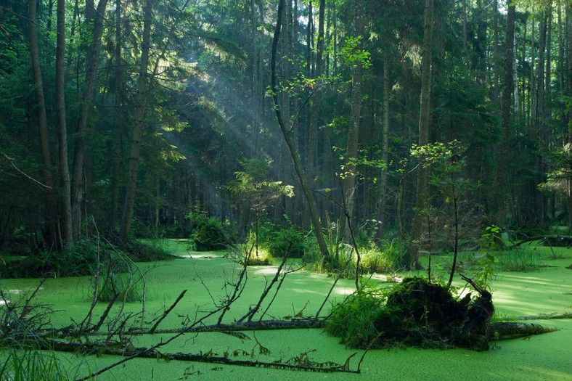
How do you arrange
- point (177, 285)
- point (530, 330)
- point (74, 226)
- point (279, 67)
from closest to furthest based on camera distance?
point (530, 330) → point (177, 285) → point (74, 226) → point (279, 67)

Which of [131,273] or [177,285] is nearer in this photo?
[131,273]

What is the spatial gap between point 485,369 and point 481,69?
22.7 m

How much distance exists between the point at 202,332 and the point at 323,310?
4.33 ft

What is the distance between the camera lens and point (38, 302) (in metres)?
5.07

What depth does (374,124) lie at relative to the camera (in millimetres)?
18391

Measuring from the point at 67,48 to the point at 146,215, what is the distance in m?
11.6

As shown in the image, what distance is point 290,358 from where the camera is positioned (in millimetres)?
3041

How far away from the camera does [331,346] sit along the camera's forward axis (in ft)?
11.5

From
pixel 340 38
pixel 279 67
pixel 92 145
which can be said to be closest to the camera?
pixel 92 145

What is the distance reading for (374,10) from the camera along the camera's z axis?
14.3 meters

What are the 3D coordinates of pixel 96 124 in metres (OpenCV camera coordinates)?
(-4.74, -1.66, 12.20)

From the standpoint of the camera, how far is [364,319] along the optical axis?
3.55 m

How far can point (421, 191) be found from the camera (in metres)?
9.23

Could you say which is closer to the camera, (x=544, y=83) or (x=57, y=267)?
(x=57, y=267)

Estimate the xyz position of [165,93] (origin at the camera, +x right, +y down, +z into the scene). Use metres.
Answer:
(-3.03, -2.43, 12.27)

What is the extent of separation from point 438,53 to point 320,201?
1225 centimetres

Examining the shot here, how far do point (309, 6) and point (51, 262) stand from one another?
70.0ft

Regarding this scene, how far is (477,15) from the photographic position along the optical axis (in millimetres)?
23531

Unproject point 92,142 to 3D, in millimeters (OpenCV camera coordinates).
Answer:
(-4477, -1109, 11266)

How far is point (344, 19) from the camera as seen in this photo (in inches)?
590

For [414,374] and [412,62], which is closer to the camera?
[414,374]

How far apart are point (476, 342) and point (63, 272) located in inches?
267
